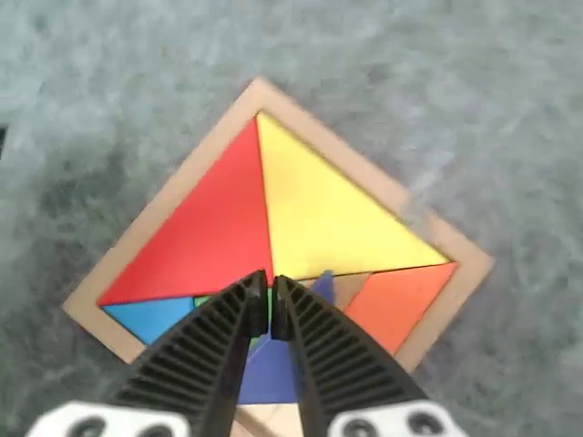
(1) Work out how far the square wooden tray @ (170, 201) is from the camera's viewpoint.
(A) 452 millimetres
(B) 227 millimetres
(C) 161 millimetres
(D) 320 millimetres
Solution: C
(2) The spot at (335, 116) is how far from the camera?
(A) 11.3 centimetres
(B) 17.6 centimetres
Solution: B
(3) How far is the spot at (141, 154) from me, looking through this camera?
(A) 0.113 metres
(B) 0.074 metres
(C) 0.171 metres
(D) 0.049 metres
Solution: C
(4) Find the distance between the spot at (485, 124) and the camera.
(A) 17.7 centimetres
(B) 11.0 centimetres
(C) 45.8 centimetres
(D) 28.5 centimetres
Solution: A
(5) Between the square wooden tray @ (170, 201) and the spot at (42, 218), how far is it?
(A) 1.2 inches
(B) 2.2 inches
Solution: B
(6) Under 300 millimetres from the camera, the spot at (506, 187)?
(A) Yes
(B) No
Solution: A
